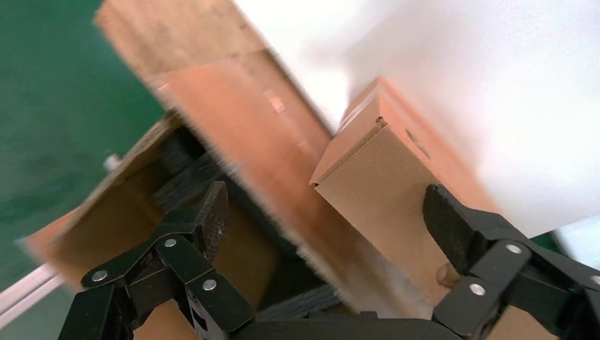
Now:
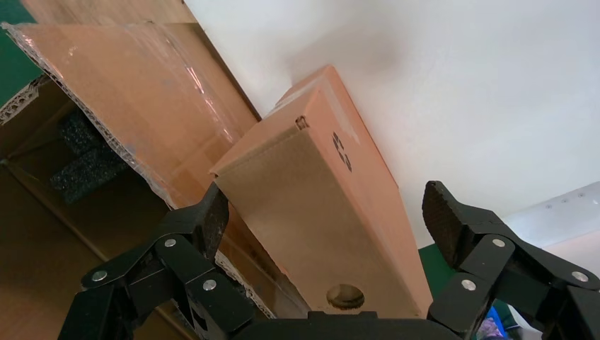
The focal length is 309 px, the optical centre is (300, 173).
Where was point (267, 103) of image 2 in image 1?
[335, 114]
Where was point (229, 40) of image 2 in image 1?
[299, 61]
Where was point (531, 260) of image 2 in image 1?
on the gripper
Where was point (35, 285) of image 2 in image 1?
hidden
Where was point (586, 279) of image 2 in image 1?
on the gripper
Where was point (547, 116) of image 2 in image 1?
out of view
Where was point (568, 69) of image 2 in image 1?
out of view
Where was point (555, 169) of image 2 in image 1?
out of view
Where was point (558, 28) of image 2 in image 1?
out of view
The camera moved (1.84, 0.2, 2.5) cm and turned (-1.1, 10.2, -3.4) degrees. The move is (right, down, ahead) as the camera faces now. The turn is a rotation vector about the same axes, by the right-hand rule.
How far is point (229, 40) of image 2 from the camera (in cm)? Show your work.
Same point in image 1: (299, 61)
Lens distortion: small
Corrected for the turn = (299, 61) rotated by (1.1, -10.2, 3.4) degrees = (250, 51)
Parallax in x = 250 − 229 = 21 px
Pixels from centre = 250 − 300 = -50 px
Depth = (focal length × move right − pixels from centre × move ahead) / parallax = (309 × 1.84 − (-50) × 2.5) / 21 = (568.56 − (-125)) / 21 = 693.56 / 21 = 33.0 cm
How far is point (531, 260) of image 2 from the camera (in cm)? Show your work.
Same point in image 1: it moves with the camera, so can't triangulate
Depth by eye ≈ 10.0 cm
